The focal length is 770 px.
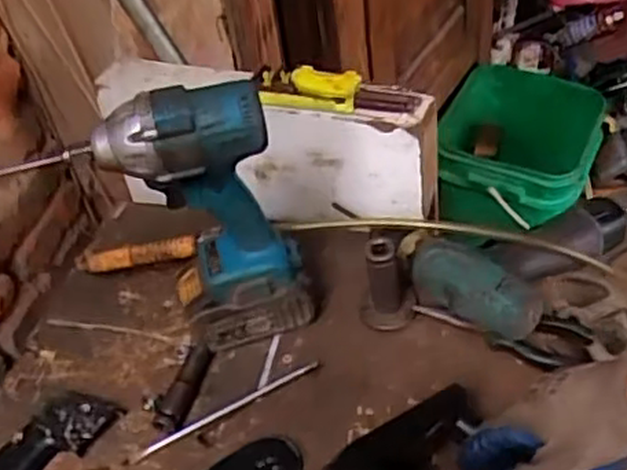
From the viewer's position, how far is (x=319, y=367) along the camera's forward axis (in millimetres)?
682

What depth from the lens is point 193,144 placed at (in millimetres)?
565

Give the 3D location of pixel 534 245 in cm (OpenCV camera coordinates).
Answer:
(20.1, 0.9, 68.2)

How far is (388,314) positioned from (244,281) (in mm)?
133

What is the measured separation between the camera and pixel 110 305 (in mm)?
785

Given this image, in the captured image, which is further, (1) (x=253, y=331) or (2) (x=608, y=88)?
(2) (x=608, y=88)

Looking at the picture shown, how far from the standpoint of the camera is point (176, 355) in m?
0.72

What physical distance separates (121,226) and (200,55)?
1.113 feet

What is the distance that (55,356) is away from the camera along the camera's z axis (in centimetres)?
74.2

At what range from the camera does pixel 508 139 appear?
5.717 ft

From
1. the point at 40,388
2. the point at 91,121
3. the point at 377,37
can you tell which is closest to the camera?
the point at 40,388

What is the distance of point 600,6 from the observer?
2.02m

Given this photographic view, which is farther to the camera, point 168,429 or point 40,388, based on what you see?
point 40,388

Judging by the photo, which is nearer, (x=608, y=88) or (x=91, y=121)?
(x=91, y=121)

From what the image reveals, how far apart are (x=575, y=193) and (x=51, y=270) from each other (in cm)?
96.2

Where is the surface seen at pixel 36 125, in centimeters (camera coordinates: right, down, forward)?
(-36.3, -14.5, 106.7)

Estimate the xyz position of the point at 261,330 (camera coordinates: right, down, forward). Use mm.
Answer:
(-45, 86, 705)

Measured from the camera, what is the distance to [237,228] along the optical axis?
0.66 meters

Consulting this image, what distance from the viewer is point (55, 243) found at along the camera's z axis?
1079 mm

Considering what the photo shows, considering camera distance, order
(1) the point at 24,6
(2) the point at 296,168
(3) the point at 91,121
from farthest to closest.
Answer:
(3) the point at 91,121 → (1) the point at 24,6 → (2) the point at 296,168

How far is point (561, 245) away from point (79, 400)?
0.45 metres

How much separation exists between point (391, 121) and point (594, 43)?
57.20 inches

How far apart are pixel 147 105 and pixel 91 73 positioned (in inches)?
18.75
